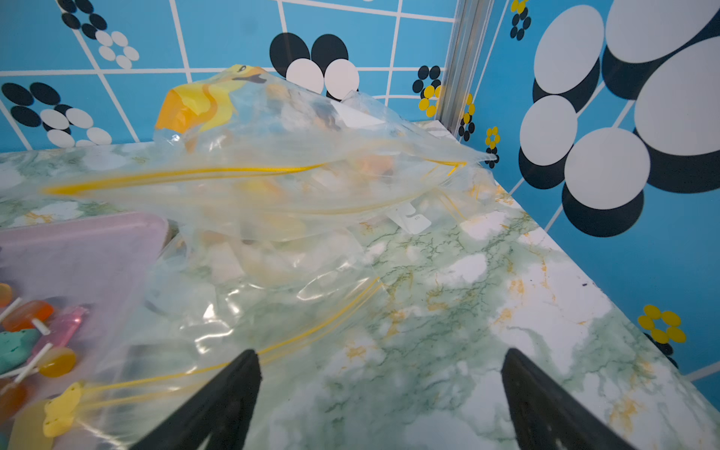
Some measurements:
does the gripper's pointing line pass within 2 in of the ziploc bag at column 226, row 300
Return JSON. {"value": false}
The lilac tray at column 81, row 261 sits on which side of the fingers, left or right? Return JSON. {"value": "left"}
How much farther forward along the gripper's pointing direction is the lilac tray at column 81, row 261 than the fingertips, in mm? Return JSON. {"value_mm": 102}
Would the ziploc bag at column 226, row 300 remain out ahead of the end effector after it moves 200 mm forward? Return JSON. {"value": false}
